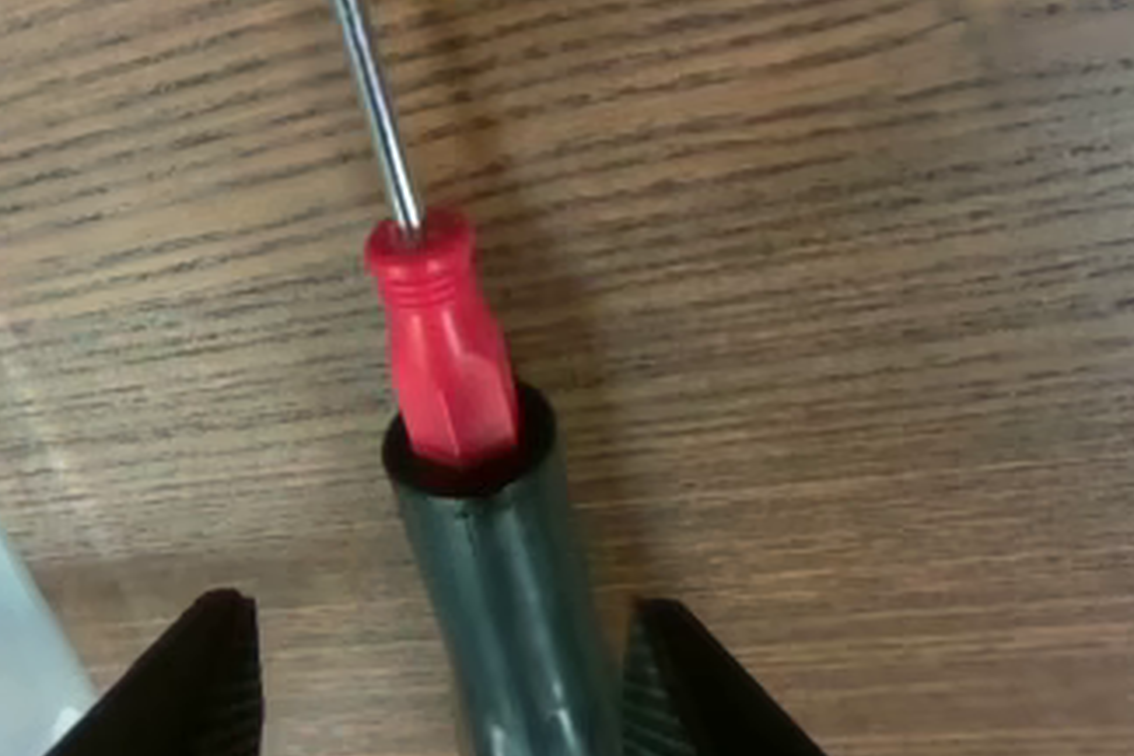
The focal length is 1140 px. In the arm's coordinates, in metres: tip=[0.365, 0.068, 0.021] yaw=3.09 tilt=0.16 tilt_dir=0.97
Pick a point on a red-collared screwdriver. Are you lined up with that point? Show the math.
Red-collared screwdriver: pixel (449, 344)
Spot straight below the gripper: (458, 504)
Error right in the image ≈ -0.001 m
Error up in the image ≈ 0.016 m
Image right, in the arm's axes = (cos(yaw), sin(yaw)) = (cos(3.09), sin(3.09)) = (-0.999, 0.052)
Image up, in the arm's axes = (-sin(yaw), cos(yaw)) = (-0.052, -0.999)
Move = error right × image right + error up × image up = -0.001 × (-0.999, 0.052) + 0.016 × (-0.052, -0.999) = (0.000, -0.016) m
Target = tip + move = (0.365, 0.068) + (0.000, -0.016) = (0.365, 0.052) m
Length of the move = √(0.000² + (-0.016)²) = 0.016 m
Lined up (within 0.02 m)? 0.016 < 0.02, so yes
